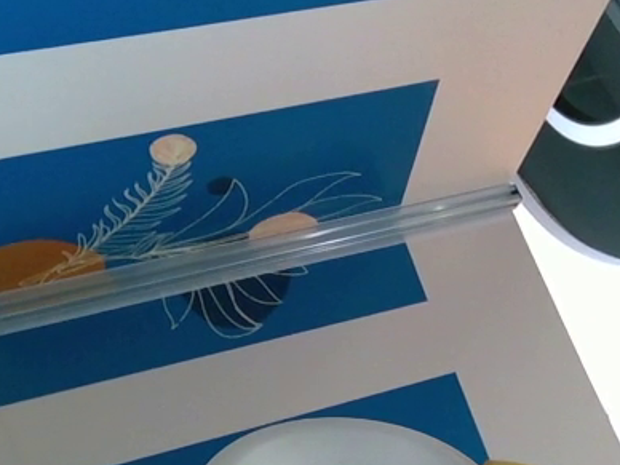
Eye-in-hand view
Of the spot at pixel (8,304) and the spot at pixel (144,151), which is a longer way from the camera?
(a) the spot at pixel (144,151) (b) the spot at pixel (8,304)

b

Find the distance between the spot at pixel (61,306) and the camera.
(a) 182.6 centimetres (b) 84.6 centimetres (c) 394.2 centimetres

b

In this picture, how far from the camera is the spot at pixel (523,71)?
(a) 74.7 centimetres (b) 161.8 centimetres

a

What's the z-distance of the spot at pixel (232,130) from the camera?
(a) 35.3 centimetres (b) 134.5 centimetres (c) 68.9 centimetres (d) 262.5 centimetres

c

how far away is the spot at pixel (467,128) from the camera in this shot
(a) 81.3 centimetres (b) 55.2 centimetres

a

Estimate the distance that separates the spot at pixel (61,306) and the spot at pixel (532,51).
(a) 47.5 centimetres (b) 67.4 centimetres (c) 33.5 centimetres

b

